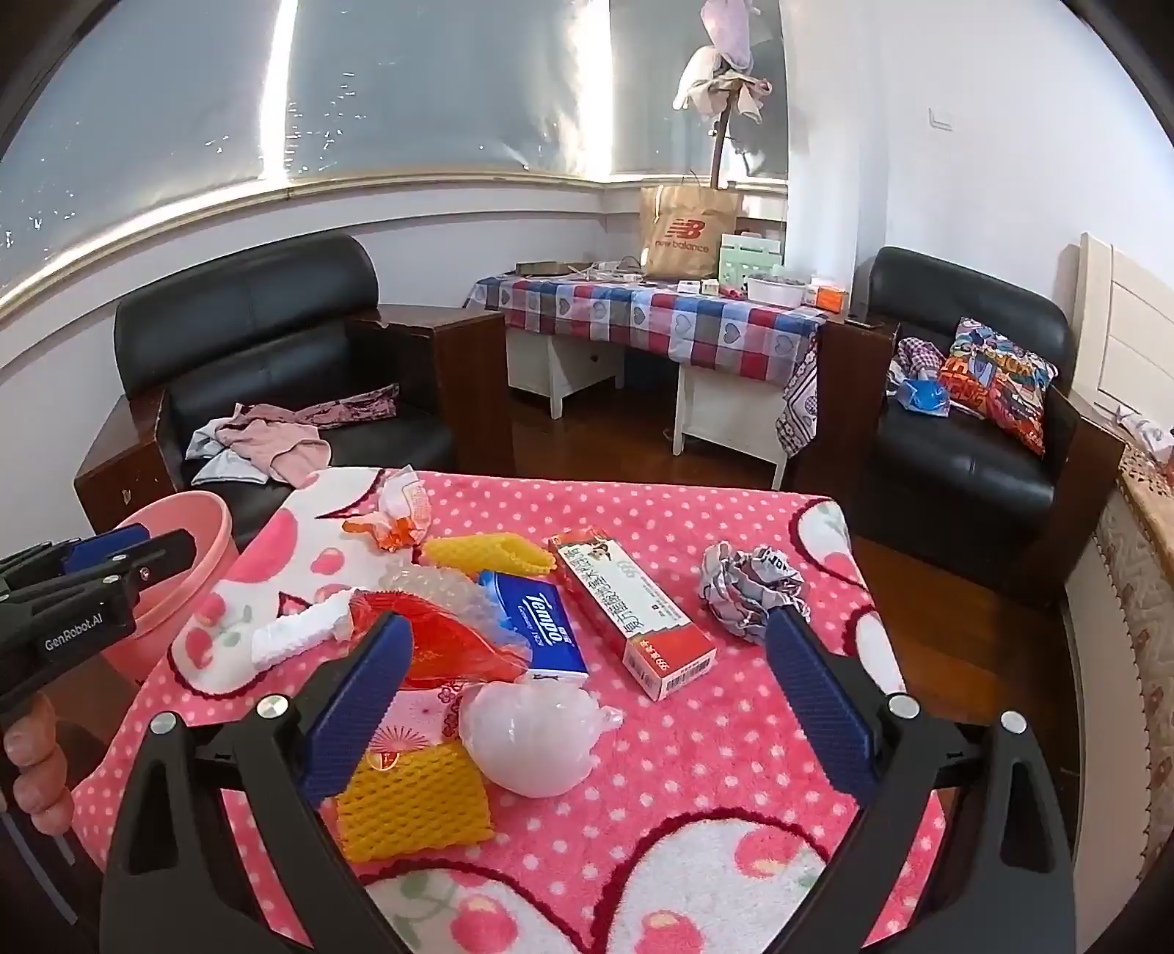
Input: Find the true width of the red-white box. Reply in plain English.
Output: I'd put it at 46 mm.
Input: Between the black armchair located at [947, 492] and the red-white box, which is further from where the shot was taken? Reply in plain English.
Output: The black armchair is farther.
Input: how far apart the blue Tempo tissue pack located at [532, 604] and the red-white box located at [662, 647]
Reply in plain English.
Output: Somewhere around 80 mm.
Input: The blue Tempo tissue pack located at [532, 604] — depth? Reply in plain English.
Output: Looks like 260 mm.
